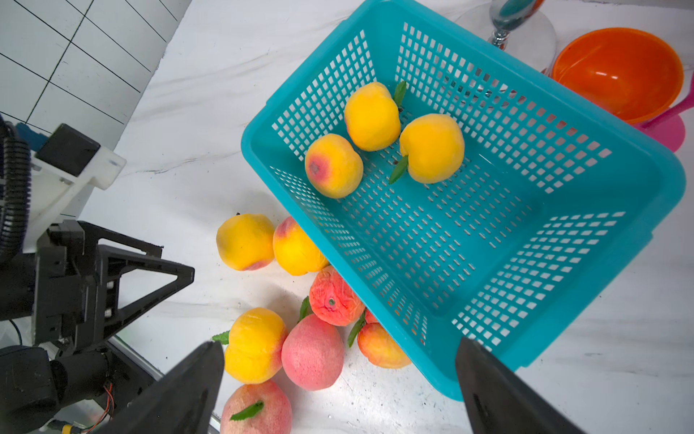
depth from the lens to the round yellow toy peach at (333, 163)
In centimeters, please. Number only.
30.4

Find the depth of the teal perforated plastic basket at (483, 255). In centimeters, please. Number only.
30.3

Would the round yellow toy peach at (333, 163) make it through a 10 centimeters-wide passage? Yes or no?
Yes

